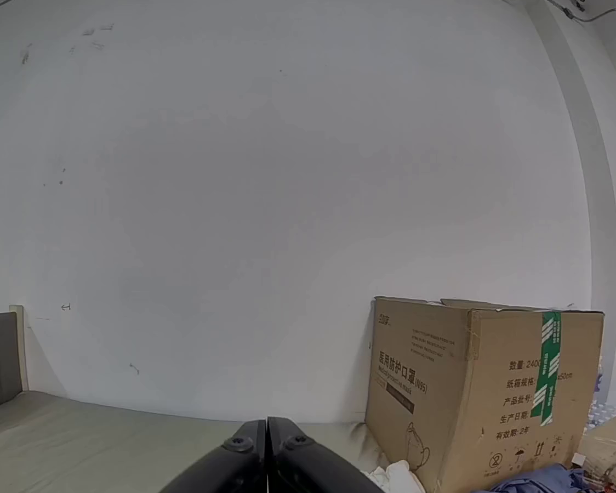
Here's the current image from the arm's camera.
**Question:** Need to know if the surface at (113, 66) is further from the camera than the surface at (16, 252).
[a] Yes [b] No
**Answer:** [a] Yes

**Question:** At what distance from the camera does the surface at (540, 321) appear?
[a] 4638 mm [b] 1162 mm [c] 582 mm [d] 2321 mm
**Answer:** [c] 582 mm

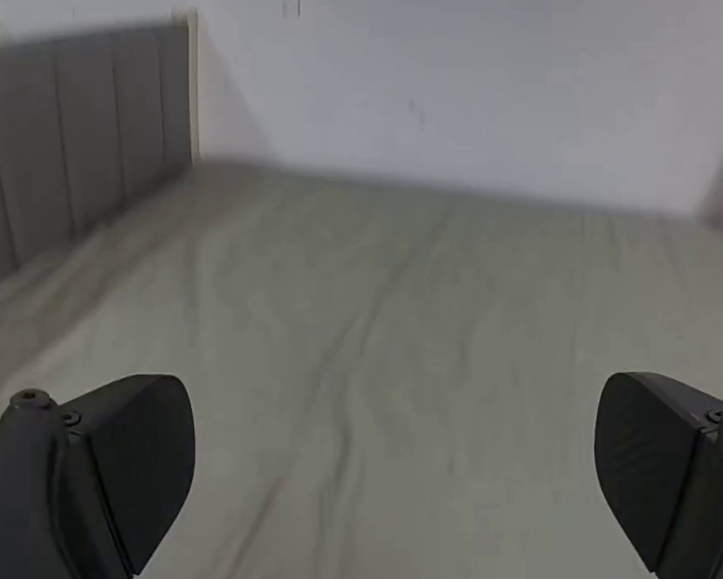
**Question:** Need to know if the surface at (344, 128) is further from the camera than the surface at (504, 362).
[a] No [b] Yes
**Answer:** [b] Yes

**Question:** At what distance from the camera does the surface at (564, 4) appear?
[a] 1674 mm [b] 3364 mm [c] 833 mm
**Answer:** [c] 833 mm

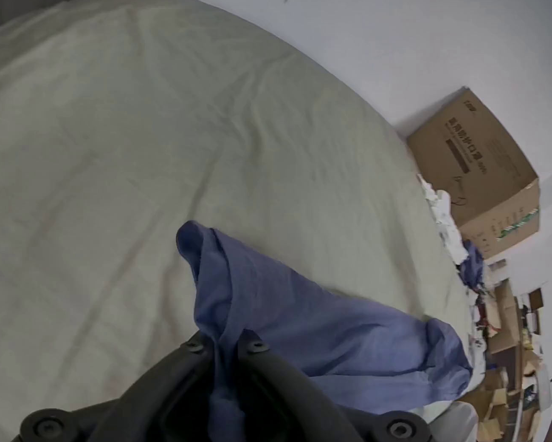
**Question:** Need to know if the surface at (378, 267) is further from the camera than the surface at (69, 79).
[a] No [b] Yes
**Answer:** [b] Yes

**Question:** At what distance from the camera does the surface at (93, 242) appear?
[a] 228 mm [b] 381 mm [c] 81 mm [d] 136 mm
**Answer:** [d] 136 mm

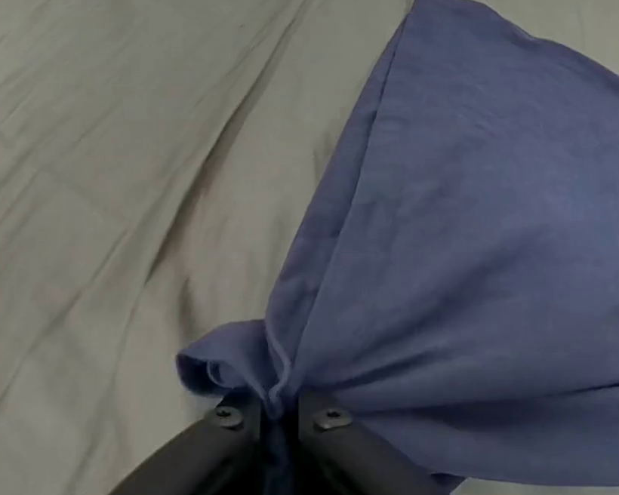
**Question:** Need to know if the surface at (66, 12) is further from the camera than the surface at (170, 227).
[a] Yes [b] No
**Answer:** [a] Yes

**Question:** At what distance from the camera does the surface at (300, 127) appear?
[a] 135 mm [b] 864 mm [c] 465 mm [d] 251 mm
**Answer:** [d] 251 mm

